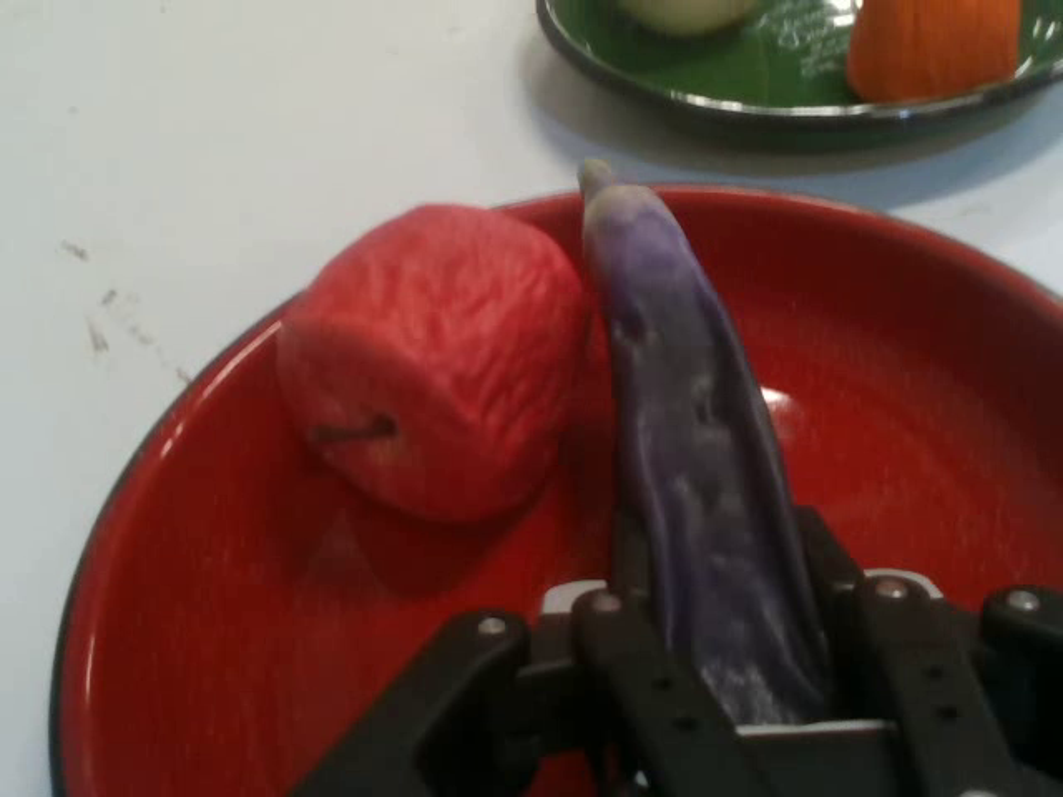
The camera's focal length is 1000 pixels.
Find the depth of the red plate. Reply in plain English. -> That's 8.7 inches.
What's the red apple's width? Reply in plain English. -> Best guess: 2.7 inches.
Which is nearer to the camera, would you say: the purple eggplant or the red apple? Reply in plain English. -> Pretty sure it's the purple eggplant.
